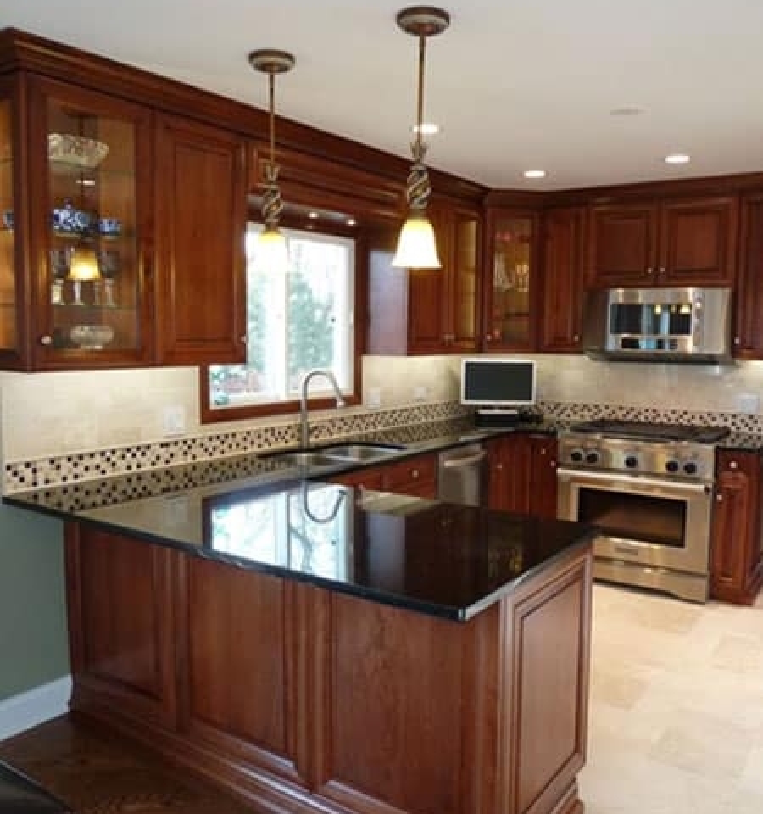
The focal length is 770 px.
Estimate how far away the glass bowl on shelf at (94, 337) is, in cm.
277.9
